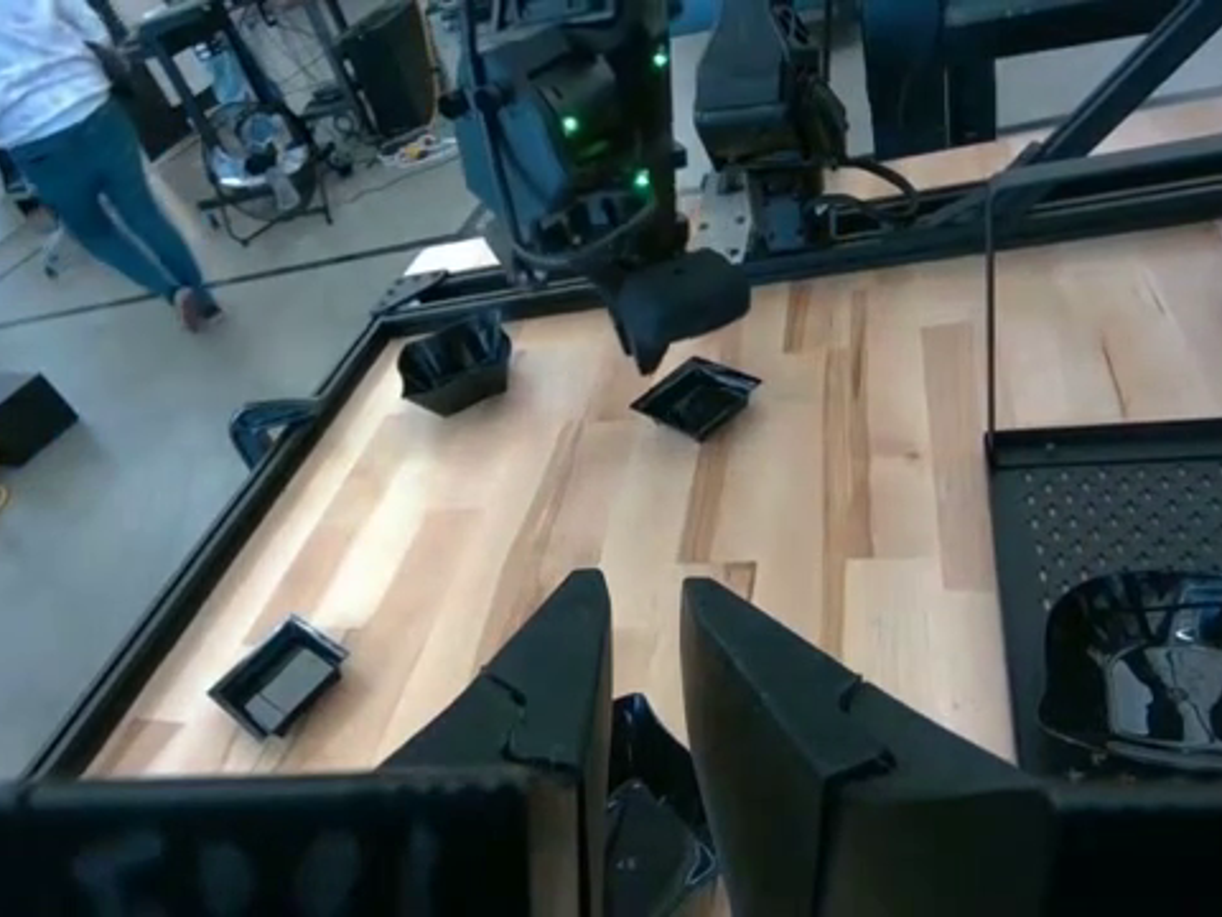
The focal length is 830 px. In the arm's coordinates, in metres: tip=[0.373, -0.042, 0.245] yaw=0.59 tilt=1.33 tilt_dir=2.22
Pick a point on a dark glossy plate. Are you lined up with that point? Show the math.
Dark glossy plate: at (1192, 658)
Spot straight below the gripper: below the picture
Error right in the picture ≈ 0.182 m
Error up in the picture ≈ 0.138 m
Picture right, in the arm's axes = (cos(yaw), sin(yaw)) = (cos(0.59), sin(0.59)) = (0.831, 0.556)
Picture up, in the arm's axes = (-sin(yaw), cos(yaw)) = (-0.556, 0.831)
Move = error right × picture right + error up × picture up = 0.182 × (0.831, 0.556) + 0.138 × (-0.556, 0.831) = (0.075, 0.216) m
Target = tip + move = (0.373, -0.042) + (0.075, 0.216) = (0.448, 0.174) m
Length of the move = √(0.075² + 0.216²) = 0.229 m
Lined up (within 0.02 m)? 0.229 ≥ 0.02, so no
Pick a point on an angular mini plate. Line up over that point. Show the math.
Angular mini plate: at (696, 398)
Spot straight below the gripper: below the picture
Error right in the picture ≈ 0.020 m
Error up in the picture ≈ 0.384 m
Picture right, in the arm's axes = (cos(yaw), sin(yaw)) = (cos(0.59), sin(0.59)) = (0.831, 0.556)
Picture up, in the arm's axes = (-sin(yaw), cos(yaw)) = (-0.556, 0.831)
Move = error right × picture right + error up × picture up = 0.020 × (0.831, 0.556) + 0.384 × (-0.556, 0.831) = (-0.197, 0.330) m
Target = tip + move = (0.373, -0.042) + (-0.197, 0.330) = (0.176, 0.288) m
Length of the move = √((-0.197)² + 0.330²) = 0.384 m
Lined up before the move (within 0.02 m)? 0.384 ≥ 0.02, so no
